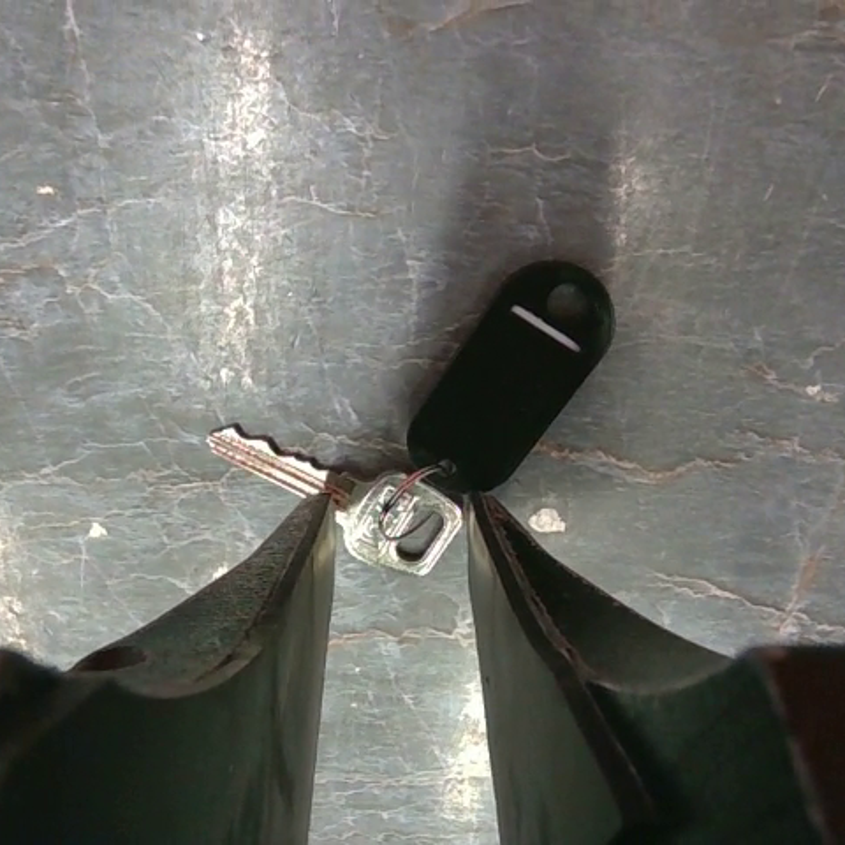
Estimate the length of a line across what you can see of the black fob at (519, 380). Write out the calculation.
Physical size ≈ 2.2 cm
Edge pixels: (464, 343), (563, 410)
Apparent size = √((563 - 464)² + (410 - 343)²) = 120 px
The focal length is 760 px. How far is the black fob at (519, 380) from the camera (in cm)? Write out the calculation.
Depth = focal length × physical size / apparent size = 760 × 2.2 / 120 = 13.9 cm
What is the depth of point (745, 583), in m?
0.155
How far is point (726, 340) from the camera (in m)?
0.133
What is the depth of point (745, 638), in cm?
16.1
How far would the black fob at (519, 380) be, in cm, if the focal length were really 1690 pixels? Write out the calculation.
Depth = focal length × physical size / apparent size = 1690 × 2.2 / 120 = 31.0 cm
